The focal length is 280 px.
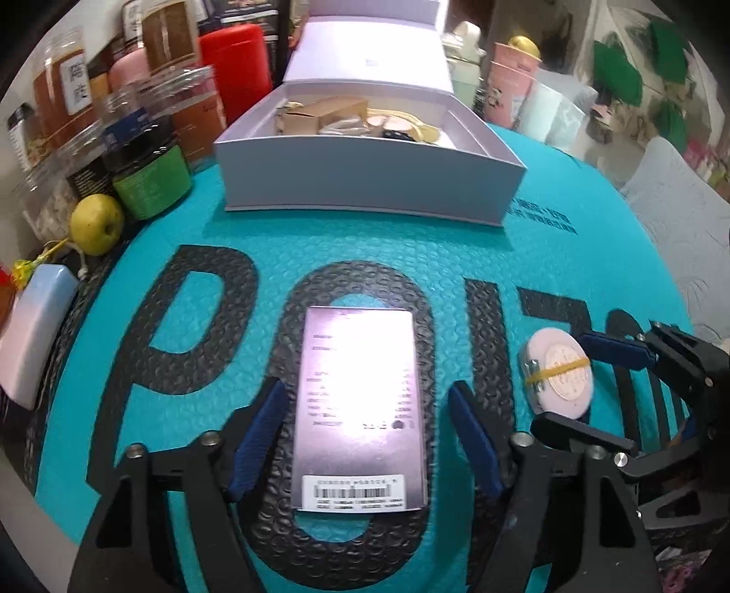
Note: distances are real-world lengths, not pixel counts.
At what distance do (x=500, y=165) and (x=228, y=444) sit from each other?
8.41 inches

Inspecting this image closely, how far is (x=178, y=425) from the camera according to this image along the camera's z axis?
102 millimetres

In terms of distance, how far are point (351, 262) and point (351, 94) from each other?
0.895 feet

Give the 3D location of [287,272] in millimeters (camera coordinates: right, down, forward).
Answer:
(-44, -21, 159)

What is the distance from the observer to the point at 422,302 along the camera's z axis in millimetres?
154

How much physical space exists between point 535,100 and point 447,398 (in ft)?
1.702

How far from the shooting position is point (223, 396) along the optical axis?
0.114m

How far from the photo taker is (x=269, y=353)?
5.11 inches

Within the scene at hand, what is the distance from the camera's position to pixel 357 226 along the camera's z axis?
0.609 ft

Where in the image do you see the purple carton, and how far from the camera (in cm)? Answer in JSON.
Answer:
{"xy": [362, 410], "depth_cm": 10.4}

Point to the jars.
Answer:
(59, 91)

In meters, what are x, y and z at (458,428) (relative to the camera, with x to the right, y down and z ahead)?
(0.039, 0.049, 0.101)

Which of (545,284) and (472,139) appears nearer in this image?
(545,284)

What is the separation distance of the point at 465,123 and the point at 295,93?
0.711ft

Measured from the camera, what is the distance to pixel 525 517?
42 millimetres

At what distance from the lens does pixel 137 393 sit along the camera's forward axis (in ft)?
0.347

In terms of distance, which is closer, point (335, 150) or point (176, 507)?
point (176, 507)

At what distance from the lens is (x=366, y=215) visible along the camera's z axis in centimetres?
19.3

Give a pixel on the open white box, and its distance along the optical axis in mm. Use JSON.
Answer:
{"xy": [365, 182], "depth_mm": 176}

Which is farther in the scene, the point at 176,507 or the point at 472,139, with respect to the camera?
the point at 472,139
